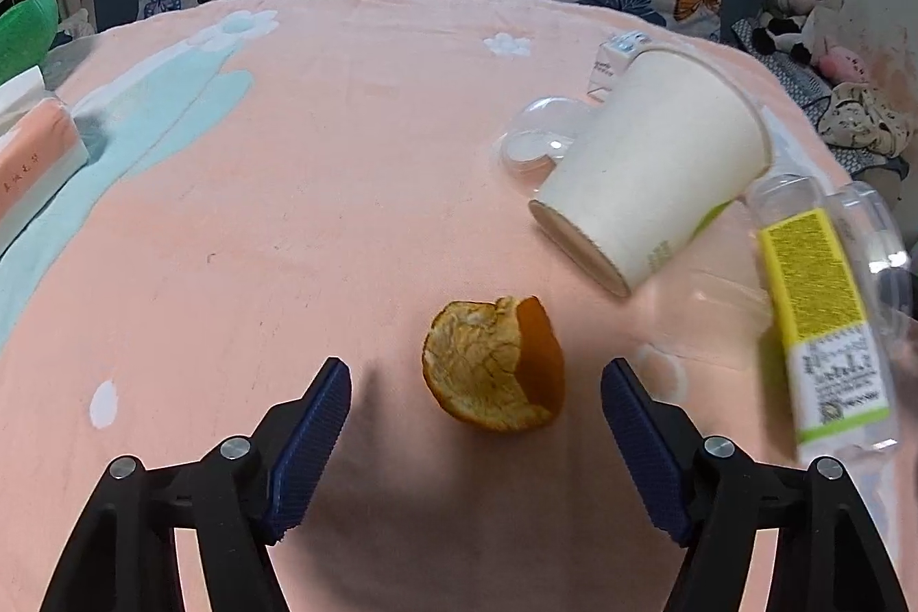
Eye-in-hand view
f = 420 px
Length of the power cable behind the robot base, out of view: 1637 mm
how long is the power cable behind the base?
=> 1637 mm
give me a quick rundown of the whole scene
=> A black two-jaw gripper is open around a piece of orange peel on a pink cloth with a pale floral pattern. To the right there's a tipped-over paper cup and some clear plastic packaging, one piece with a yellow and white label. A tissue-style pack sits at the left edge, and there's some clutter in the background.
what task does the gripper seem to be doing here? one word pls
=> Grasping
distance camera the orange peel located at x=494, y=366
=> 122mm
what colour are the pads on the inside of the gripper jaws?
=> The inner pads are dark blue.
